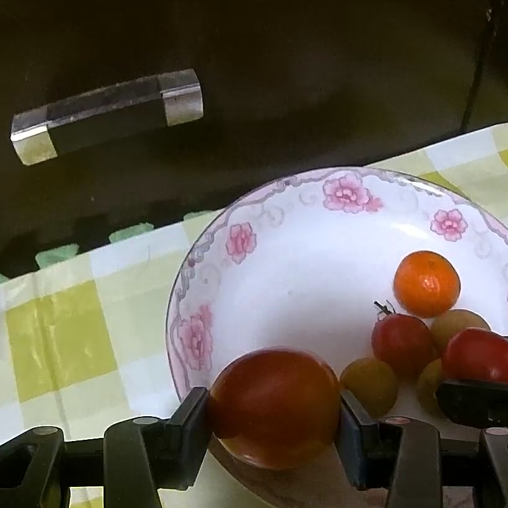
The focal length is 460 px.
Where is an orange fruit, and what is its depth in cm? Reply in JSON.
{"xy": [427, 283], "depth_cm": 20.9}
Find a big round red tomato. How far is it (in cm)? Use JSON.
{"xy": [276, 401], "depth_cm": 12.9}
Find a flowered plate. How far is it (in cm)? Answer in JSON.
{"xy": [296, 263], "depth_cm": 23.7}
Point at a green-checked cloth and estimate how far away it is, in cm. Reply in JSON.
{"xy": [62, 345], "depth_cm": 21.7}
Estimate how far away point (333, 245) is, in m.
0.24
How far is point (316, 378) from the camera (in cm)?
13.5
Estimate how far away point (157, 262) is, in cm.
24.7
